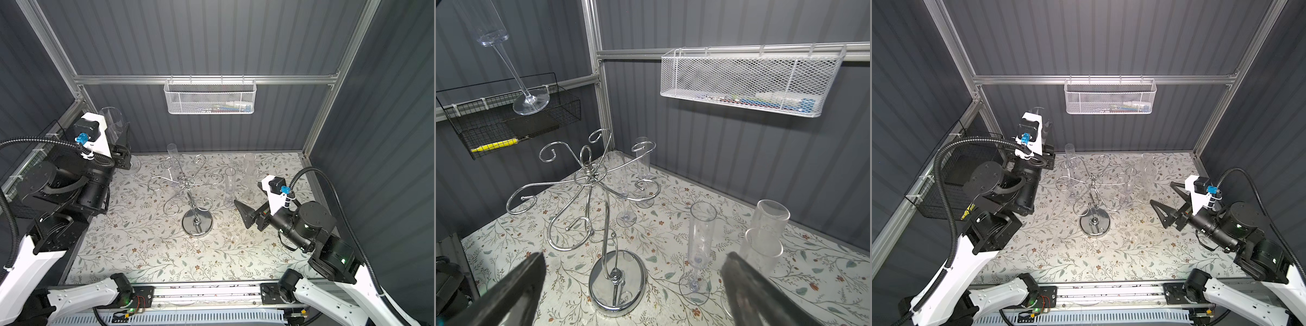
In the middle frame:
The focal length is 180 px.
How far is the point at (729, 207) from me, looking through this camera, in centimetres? about 68.6 centimetres
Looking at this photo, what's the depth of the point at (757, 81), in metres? about 0.456 metres
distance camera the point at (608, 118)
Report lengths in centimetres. about 98.8 centimetres
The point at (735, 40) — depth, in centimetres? about 53.3 centimetres
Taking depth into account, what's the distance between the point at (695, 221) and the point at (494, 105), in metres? about 0.704 metres
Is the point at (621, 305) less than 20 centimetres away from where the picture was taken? no
